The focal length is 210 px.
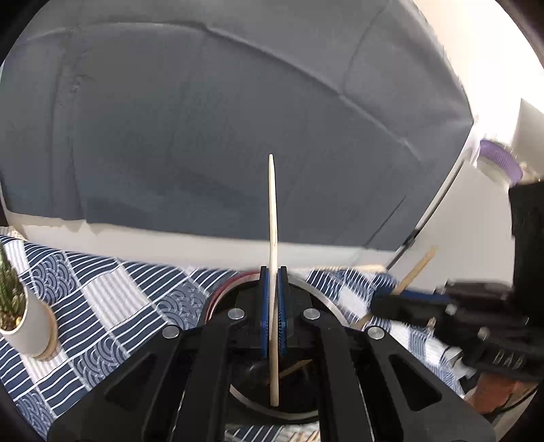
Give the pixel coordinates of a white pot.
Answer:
(24,322)

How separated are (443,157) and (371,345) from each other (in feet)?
2.205

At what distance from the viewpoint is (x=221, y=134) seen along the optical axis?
0.254m

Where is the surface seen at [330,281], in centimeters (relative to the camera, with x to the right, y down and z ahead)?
(12.3, 12.4, 41.4)

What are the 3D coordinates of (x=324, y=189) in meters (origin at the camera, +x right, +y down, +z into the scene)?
(0.098, -0.060, 0.378)

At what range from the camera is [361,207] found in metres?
0.453

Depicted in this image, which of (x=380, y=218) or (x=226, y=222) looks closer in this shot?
(x=226, y=222)

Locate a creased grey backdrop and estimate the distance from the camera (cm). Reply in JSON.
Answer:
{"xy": [221, 119], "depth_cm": 23.9}

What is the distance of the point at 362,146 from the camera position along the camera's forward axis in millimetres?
339

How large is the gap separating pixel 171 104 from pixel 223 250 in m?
0.258

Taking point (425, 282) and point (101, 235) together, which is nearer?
point (101, 235)

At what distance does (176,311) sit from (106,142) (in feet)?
0.795

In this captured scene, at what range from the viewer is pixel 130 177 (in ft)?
0.791

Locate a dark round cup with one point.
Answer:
(326,299)

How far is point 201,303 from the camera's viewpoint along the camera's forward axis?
263mm

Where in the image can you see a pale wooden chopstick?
[272, 217]

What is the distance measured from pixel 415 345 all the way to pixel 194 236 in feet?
1.787

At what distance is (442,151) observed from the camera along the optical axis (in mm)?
435

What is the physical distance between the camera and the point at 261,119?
25.7 cm

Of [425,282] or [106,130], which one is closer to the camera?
[106,130]

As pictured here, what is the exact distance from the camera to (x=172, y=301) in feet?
0.799
